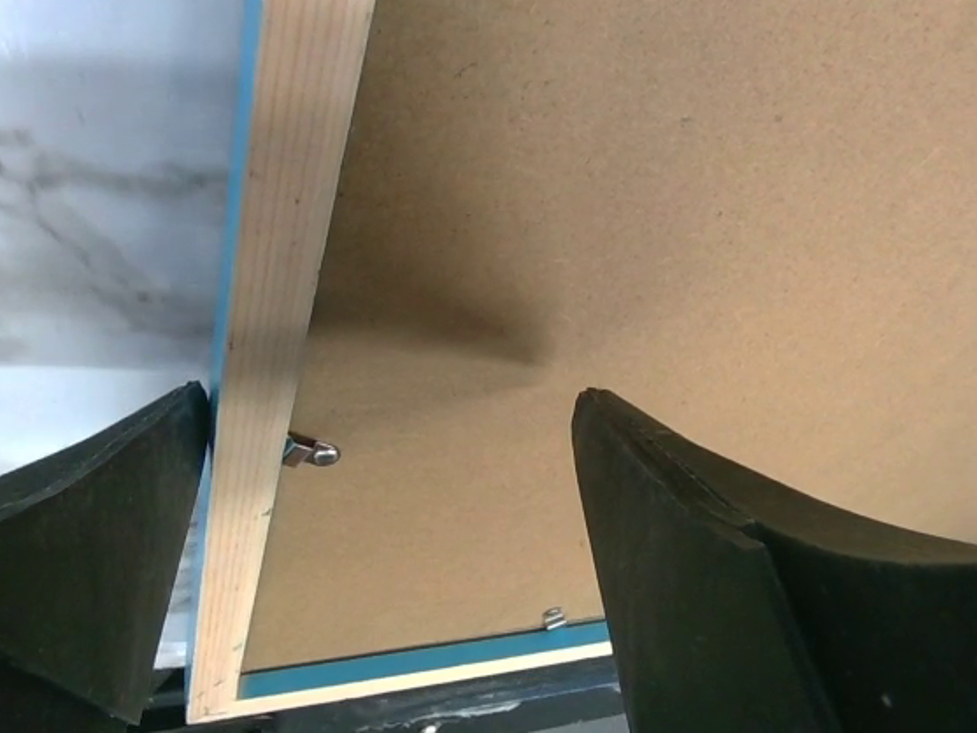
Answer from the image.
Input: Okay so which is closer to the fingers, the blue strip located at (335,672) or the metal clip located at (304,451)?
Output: The metal clip
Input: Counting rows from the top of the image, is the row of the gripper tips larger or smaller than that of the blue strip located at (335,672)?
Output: Smaller
